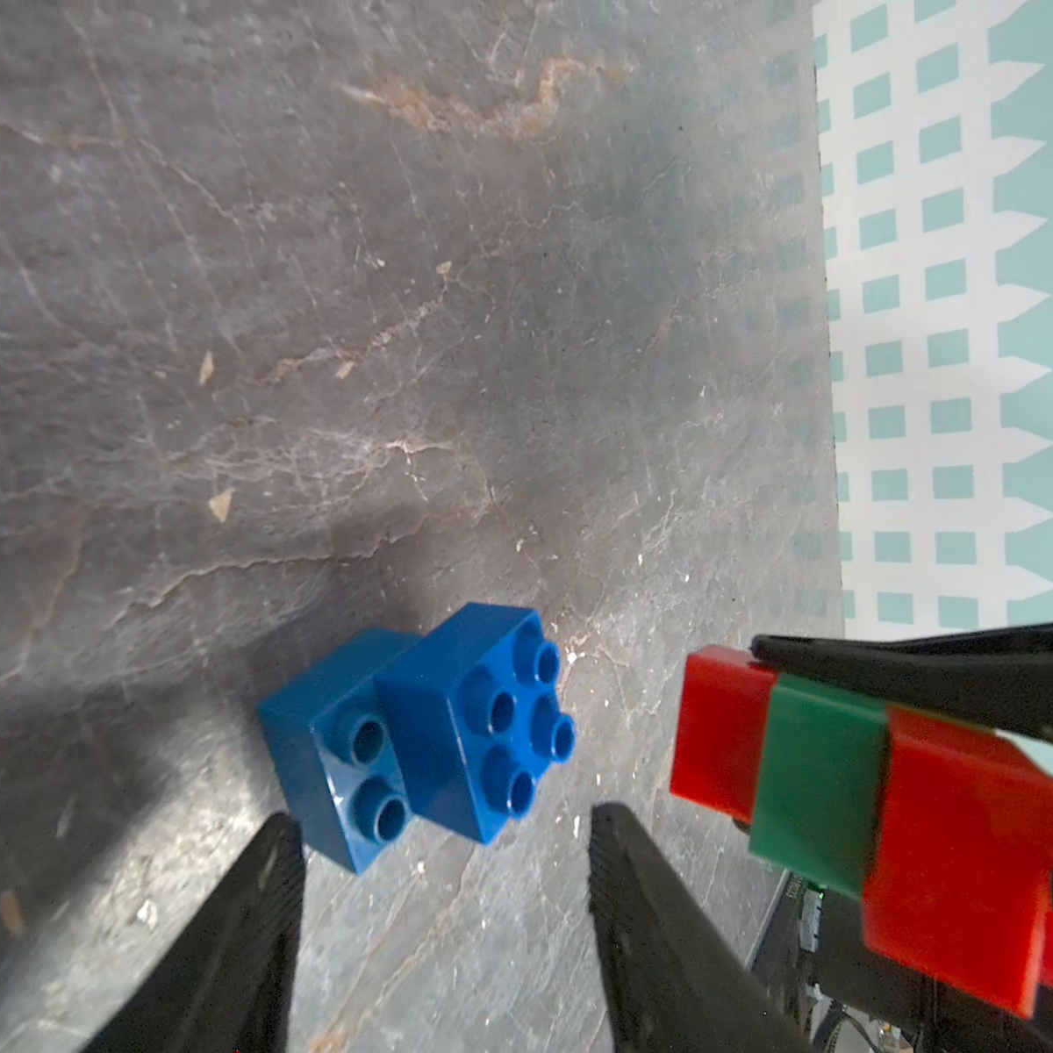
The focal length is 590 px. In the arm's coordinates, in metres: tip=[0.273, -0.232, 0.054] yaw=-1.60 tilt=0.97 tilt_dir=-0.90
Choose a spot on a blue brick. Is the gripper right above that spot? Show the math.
Blue brick: at (479, 729)
Where the gripper would land: (349, 805)
Offset right in the image ≈ 0.017 m
Offset up in the image ≈ 0.013 m
Image right, in the arm's axes = (cos(yaw), sin(yaw)) = (cos(-1.60), sin(-1.60)) = (-0.029, -1.000)
Image up, in the arm's axes = (-sin(yaw), cos(yaw)) = (1.000, -0.029)
Move = offset right * image right + offset up * image up = 0.017 * (-0.029, -1.000) + 0.013 * (1.000, -0.029) = (0.013, -0.017) m
Target = tip + move = (0.273, -0.232) + (0.013, -0.017) = (0.286, -0.249) m
Length of the move = sqrt(0.013^2 + (-0.017)^2) = 0.021 m
Lined up (within 0.02 m)? 0.021 >= 0.02, so no
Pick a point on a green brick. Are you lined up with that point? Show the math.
Green brick: at (825, 733)
Where the gripper would land: (349, 805)
Offset right in the image ≈ 0.065 m
Offset up in the image ≈ 0.011 m
Image right, in the arm's axes = (cos(yaw), sin(yaw)) = (cos(-1.60), sin(-1.60)) = (-0.029, -1.000)
Image up, in the arm's axes = (-sin(yaw), cos(yaw)) = (1.000, -0.029)
Move = offset right * image right + offset up * image up = 0.065 * (-0.029, -1.000) + 0.011 * (1.000, -0.029) = (0.009, -0.065) m
Target = tip + move = (0.273, -0.232) + (0.009, -0.065) = (0.282, -0.297) m
Length of the move = sqrt(0.009^2 + (-0.065)^2) = 0.066 m
Lined up (within 0.02 m)? 0.066 >= 0.02, so no
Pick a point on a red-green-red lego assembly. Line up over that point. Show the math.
Red-green-red lego assembly: at (965, 824)
Where the gripper would land: (349, 805)
Offset right in the image ≈ 0.060 m
Offset up in the image ≈ 0.002 m
Image right, in the arm's axes = (cos(yaw), sin(yaw)) = (cos(-1.60), sin(-1.60)) = (-0.029, -1.000)
Image up, in the arm's axes = (-sin(yaw), cos(yaw)) = (1.000, -0.029)
Move = offset right * image right + offset up * image up = 0.060 * (-0.029, -1.000) + 0.002 * (1.000, -0.029) = (0.000, -0.060) m
Target = tip + move = (0.273, -0.232) + (0.000, -0.060) = (0.273, -0.292) m
Length of the move = sqrt(0.000^2 + (-0.060)^2) = 0.060 m
Lined up before the move (within 0.02 m)? 0.060 >= 0.02, so no
